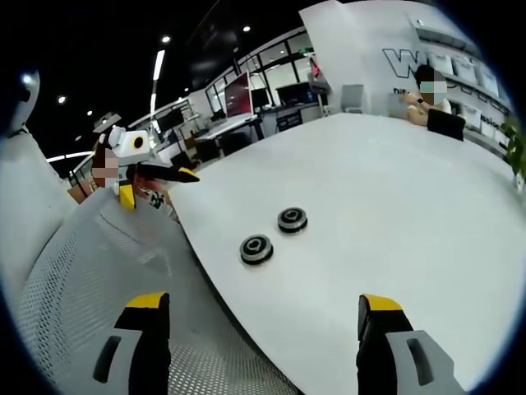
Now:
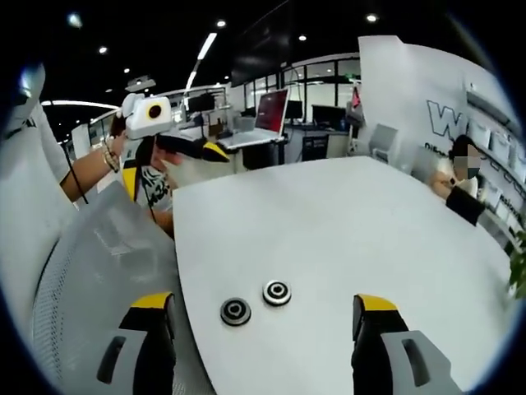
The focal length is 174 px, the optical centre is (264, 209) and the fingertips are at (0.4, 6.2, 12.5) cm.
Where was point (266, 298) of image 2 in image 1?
[282, 226]
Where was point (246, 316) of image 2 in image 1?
[267, 249]
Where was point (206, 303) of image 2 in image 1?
[223, 254]
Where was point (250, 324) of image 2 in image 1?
[272, 258]
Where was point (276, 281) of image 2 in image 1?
[288, 208]
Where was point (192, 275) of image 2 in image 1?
[201, 236]
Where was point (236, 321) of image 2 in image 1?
[257, 256]
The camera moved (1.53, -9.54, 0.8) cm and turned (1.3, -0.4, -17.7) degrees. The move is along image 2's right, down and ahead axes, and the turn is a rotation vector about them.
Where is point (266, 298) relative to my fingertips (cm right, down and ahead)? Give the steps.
Match in image 1: (282, 226)
Lens distortion: too large to triangulate
Estimated depth ≈ 23.1 cm
Right of the camera ≈ 0.3 cm
Down from the camera ≈ 12.9 cm
Offset = (right, down, depth) − fingertips = (0.3, 12.9, 23.1) − (0.4, 6.2, 12.5) = (-0.1, 6.7, 10.6) cm
Between the fingers? no
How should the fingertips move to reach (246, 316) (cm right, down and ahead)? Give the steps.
Match in image 1: (267, 249)
Lens distortion: too large to triangulate
Estimated depth ≈ 20.5 cm
Right of the camera ≈ -2.5 cm
Down from the camera ≈ 14.6 cm
Offset = (right, down, depth) − fingertips = (-2.5, 14.6, 20.5) − (0.4, 6.2, 12.5) = (-2.9, 8.4, 8.0) cm
Between the fingers? no
